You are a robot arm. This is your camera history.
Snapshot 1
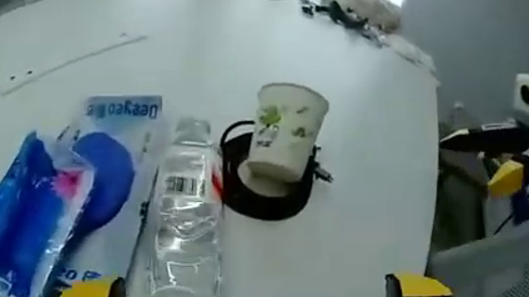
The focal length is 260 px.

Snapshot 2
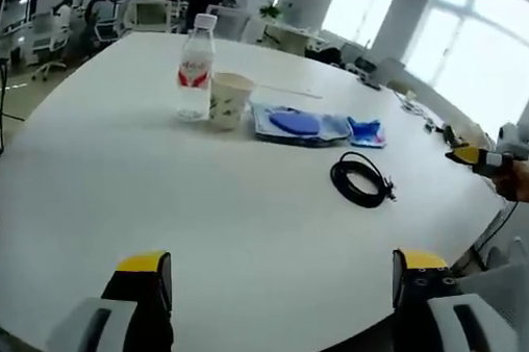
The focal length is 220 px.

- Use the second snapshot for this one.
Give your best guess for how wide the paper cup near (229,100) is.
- I'd estimate 5.7 centimetres.
